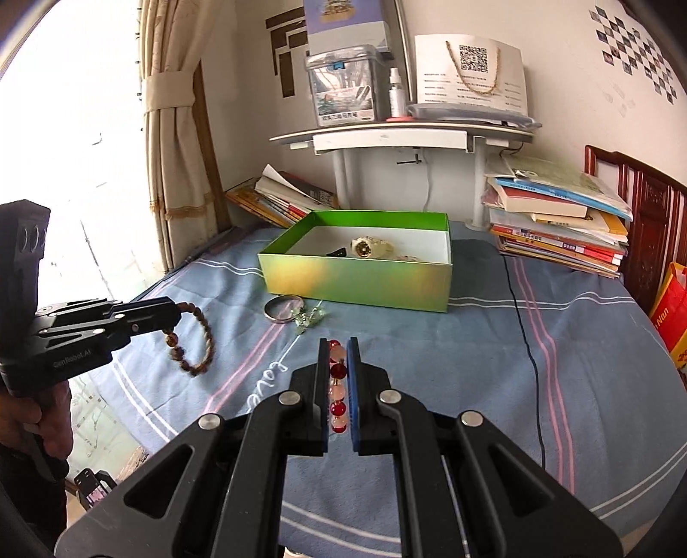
Using depth, how far is the point at (527,248) from the point at (164,280)? Report lengths in cm. -> 76.2 centimetres.
Are the camera and the point at (534,365) less than 50 centimetres apart? Return a boolean. -> True
What is the distance between the camera and the point at (252,290)? Report lengths in cm. -> 42.8 centimetres.
Camera distance of the point at (526,228)? Report lengths in cm. -> 37.1 centimetres.
Does the point at (527,248) fall at a range of less than 67 centimetres from the camera? Return a boolean. -> True
